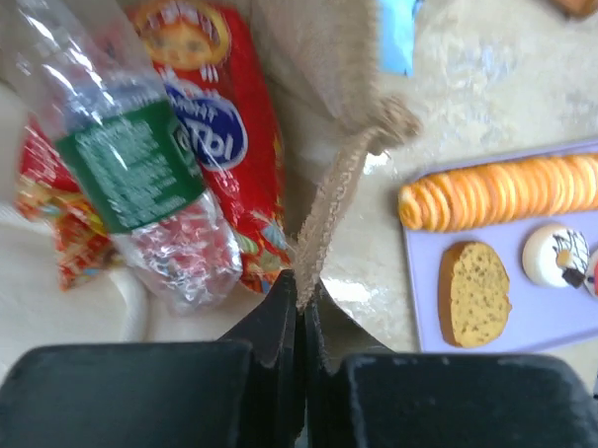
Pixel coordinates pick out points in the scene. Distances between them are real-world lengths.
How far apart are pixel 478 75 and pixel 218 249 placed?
1.071 ft

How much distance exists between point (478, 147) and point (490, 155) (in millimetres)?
16

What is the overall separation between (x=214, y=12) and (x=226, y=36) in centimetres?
1.7

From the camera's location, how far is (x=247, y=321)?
0.306 ft

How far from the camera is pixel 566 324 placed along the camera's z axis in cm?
43.0

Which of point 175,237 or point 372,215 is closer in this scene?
point 175,237

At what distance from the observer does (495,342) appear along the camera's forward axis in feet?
1.37

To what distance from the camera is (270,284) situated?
247 mm

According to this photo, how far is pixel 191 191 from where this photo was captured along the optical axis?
8.28 inches

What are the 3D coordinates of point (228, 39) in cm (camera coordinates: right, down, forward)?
(-4.4, -11.5, 24.4)

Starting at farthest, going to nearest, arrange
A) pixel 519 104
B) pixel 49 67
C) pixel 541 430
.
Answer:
pixel 519 104
pixel 49 67
pixel 541 430

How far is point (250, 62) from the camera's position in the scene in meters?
0.26

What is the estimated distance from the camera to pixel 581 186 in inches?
15.03

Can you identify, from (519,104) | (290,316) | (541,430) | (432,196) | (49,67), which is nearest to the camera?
(541,430)

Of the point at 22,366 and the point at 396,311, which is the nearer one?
the point at 22,366

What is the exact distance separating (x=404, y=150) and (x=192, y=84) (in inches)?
9.06

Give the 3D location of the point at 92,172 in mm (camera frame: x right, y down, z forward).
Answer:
(-100, -25, 188)

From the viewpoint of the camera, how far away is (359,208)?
38.6cm

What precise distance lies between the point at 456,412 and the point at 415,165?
15.04 inches

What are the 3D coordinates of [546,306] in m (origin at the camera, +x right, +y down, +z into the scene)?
(0.276, 0.092, 0.424)

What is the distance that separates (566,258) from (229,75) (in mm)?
372

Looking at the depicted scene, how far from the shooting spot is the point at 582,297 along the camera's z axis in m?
0.43
